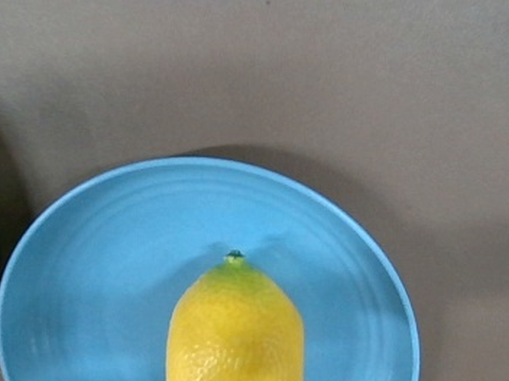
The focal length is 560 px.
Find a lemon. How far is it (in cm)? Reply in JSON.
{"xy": [236, 338], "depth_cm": 21.9}
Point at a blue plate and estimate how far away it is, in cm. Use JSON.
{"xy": [97, 274], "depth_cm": 26.8}
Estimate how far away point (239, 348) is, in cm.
21.9
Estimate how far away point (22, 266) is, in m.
0.258
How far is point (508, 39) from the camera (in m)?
0.224
